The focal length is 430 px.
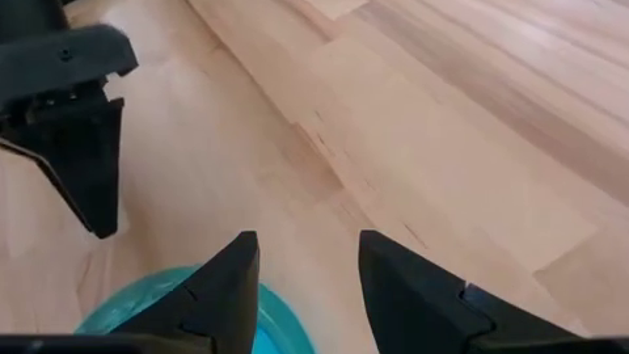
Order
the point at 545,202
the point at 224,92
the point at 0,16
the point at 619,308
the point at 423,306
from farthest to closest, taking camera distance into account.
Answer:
1. the point at 224,92
2. the point at 545,202
3. the point at 619,308
4. the point at 0,16
5. the point at 423,306

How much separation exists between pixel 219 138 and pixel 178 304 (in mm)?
273

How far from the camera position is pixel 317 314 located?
23.1 cm

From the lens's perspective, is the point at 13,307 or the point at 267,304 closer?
the point at 267,304

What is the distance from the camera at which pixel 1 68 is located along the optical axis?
146 millimetres

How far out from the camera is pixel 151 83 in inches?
15.26

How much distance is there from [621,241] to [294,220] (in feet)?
0.571

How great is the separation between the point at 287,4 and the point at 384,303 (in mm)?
392

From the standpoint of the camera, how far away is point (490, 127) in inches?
11.30

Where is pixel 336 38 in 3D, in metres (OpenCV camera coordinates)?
(0.018, -0.121, 0.375)

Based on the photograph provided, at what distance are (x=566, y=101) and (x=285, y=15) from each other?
25.4cm

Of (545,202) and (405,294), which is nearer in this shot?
(405,294)

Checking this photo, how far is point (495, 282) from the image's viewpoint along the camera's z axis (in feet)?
0.745

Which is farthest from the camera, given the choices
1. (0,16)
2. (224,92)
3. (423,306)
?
(224,92)

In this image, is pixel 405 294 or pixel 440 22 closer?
pixel 405 294

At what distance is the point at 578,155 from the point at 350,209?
0.138m

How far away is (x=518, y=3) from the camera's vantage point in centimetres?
35.8

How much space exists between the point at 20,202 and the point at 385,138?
29.4cm

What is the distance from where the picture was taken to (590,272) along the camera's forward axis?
0.732 ft

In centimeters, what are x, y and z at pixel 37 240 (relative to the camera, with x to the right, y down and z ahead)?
(-20.6, 4.8, 29.7)

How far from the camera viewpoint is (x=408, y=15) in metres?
0.376

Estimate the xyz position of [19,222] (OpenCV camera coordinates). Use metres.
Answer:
(-0.232, 0.036, 0.312)

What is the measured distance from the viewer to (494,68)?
31.9cm
